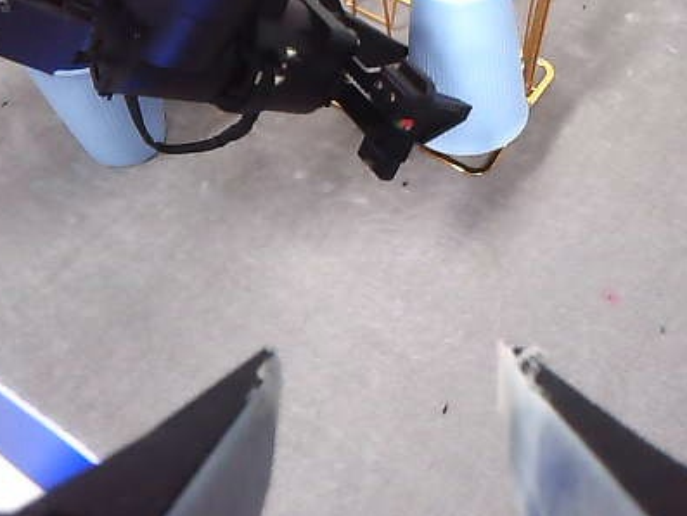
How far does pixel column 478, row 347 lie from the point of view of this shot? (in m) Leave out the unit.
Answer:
0.476
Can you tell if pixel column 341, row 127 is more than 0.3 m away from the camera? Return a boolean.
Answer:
True
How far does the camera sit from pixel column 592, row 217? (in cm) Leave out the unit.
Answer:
51.8
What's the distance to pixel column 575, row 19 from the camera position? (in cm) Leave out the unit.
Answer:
61.3
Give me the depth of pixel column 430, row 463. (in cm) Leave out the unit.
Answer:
44.3
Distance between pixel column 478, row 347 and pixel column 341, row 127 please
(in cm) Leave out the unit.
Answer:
19.3
